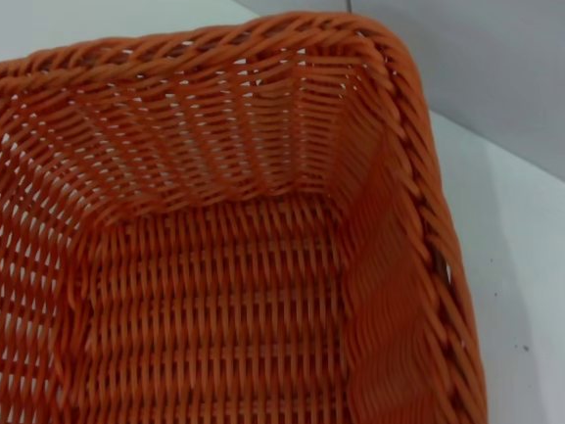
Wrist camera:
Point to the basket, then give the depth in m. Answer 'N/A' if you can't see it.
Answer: column 215, row 308, 0.277 meters
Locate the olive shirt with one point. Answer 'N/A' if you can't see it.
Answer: N/A
